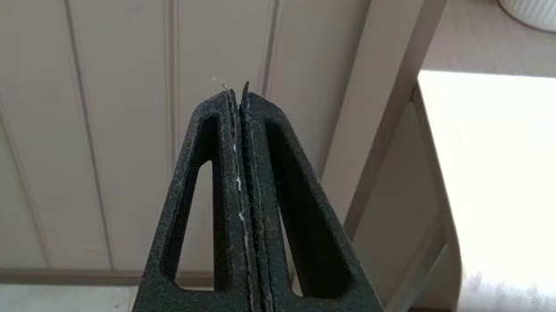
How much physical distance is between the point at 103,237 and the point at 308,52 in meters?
0.51

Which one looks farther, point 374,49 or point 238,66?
point 238,66

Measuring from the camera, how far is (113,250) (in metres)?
1.02

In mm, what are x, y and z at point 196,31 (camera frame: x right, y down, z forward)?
(-97, -148, 684)

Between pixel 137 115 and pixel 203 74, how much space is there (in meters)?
0.12

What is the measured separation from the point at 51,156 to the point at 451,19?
567 mm

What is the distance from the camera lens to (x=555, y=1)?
0.56 metres

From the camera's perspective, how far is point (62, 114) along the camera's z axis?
2.517 feet

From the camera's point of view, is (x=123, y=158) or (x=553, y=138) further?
(x=123, y=158)

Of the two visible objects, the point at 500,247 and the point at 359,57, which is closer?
the point at 500,247

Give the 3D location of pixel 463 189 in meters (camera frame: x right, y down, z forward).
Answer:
(0.129, 0.023, 0.445)

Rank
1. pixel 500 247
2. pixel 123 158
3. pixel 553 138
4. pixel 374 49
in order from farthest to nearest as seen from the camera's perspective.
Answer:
1. pixel 123 158
2. pixel 374 49
3. pixel 553 138
4. pixel 500 247

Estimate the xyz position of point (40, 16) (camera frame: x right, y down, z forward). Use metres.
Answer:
(-0.276, -0.163, 0.648)

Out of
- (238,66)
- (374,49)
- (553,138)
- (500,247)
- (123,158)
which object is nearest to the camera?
(500,247)

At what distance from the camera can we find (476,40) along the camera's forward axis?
563 mm

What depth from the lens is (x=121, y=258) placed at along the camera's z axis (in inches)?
41.09

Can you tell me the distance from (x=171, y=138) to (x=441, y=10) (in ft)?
1.50

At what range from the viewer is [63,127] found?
2.576 feet

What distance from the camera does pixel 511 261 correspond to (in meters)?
0.41

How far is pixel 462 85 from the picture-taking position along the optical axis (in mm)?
519

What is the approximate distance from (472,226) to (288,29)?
35.2cm

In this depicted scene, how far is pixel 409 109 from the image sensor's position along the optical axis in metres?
0.54

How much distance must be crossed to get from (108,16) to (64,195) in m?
0.36
